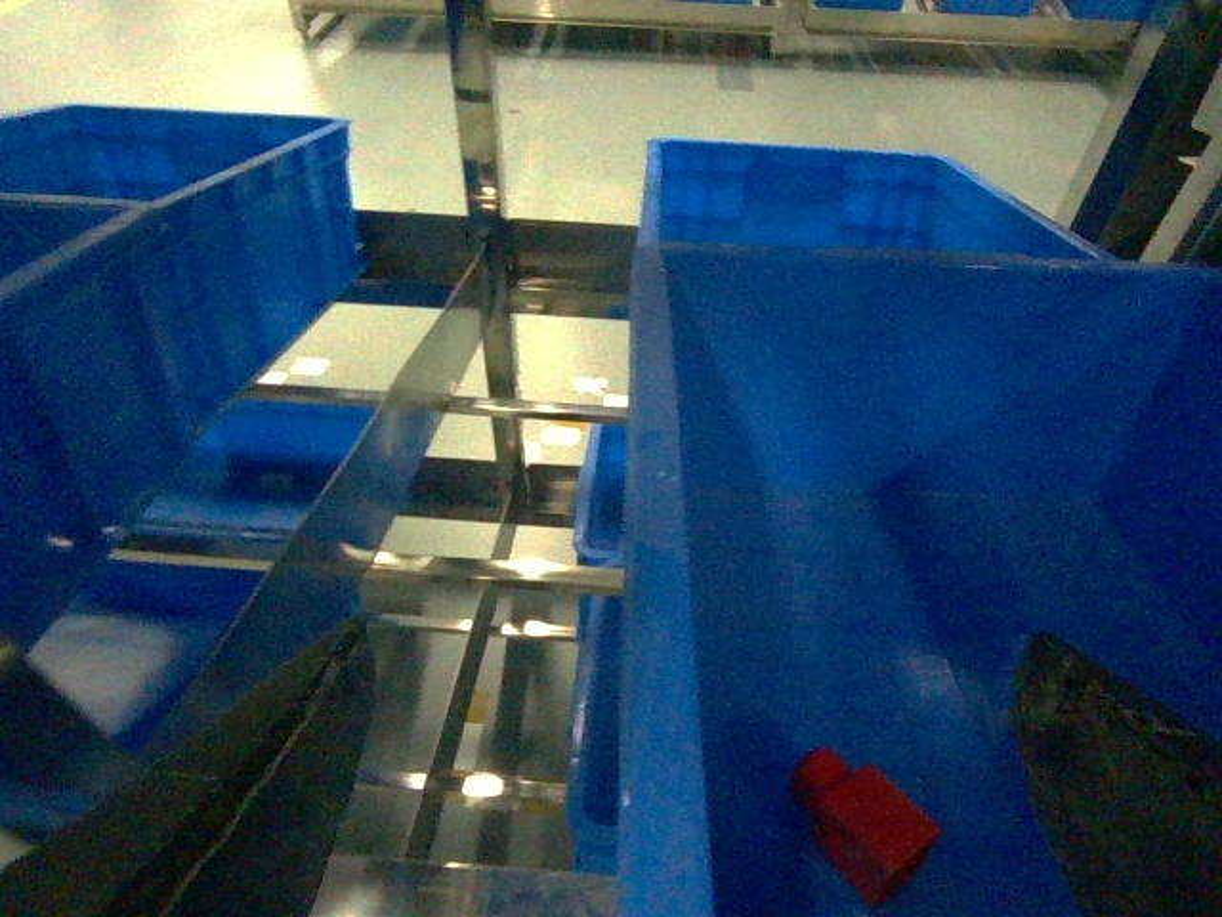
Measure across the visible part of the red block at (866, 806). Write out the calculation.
True size ≈ 4.2 cm
Opposite edges: (821, 852), (891, 782)
Apparent size = √((891 - 821)² + (852 - 782)²) = 99 px
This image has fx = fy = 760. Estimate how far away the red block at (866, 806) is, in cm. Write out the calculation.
Depth = focal length · true size / apparent size = 760 · 4.2 / 99 = 32.2 cm
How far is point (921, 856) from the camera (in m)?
0.30
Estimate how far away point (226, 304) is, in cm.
59.7
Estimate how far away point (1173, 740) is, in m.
0.08
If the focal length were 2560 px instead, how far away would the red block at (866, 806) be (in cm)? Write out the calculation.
Depth = focal length · true size / apparent size = 2560 · 4.2 / 99 = 108.6 cm
